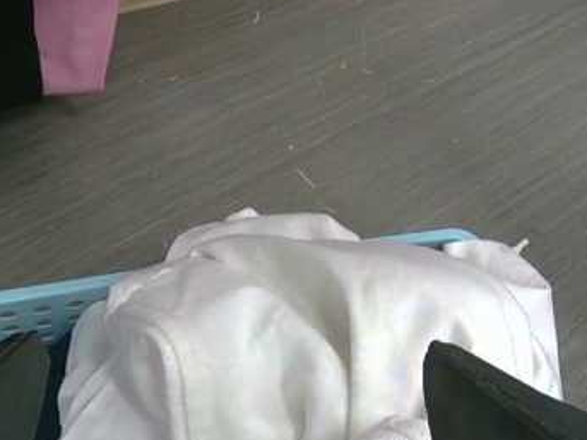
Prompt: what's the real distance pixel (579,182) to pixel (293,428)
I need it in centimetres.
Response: 38.1 cm

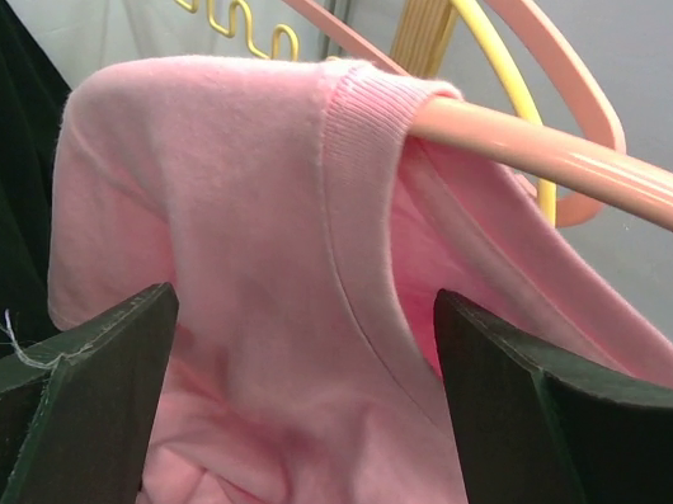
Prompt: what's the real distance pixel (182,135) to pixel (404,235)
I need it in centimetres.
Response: 6.4 cm

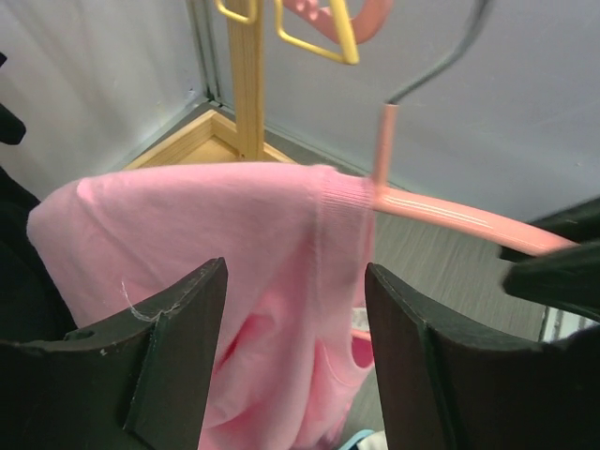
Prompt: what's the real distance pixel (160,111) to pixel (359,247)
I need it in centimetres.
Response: 67.7 cm

